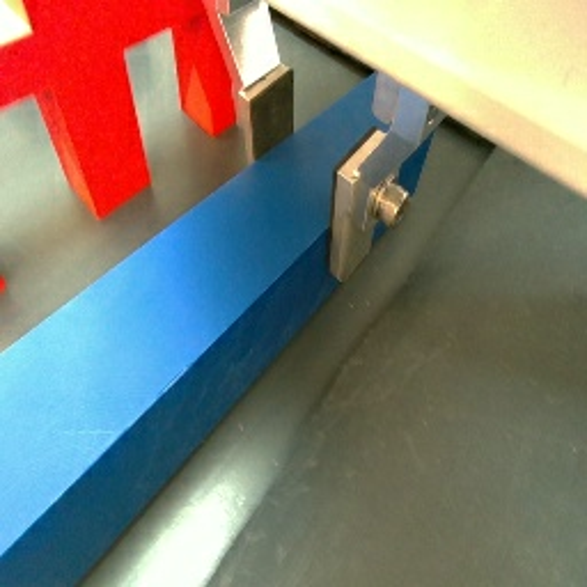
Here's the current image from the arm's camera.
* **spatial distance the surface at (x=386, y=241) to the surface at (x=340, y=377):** 0.071 m
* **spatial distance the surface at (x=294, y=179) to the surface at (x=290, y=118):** 0.027 m
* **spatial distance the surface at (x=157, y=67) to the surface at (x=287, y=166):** 0.156 m
